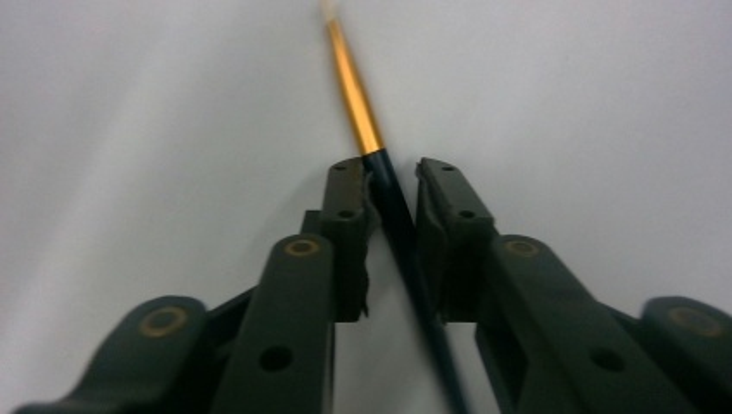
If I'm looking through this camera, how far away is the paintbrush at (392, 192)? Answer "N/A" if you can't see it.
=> Roughly 0.098 meters
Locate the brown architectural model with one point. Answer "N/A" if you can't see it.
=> N/A
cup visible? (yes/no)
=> No
